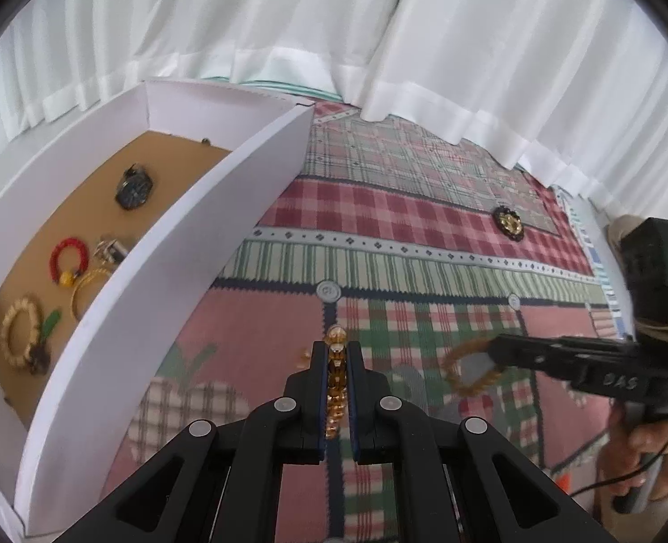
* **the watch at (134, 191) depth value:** 10 in
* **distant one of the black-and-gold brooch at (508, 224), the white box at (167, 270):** the black-and-gold brooch
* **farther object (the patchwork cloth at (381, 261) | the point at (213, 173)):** the patchwork cloth at (381, 261)
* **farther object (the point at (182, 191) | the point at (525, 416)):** the point at (182, 191)
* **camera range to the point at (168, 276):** 6 in
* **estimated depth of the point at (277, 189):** 12 in
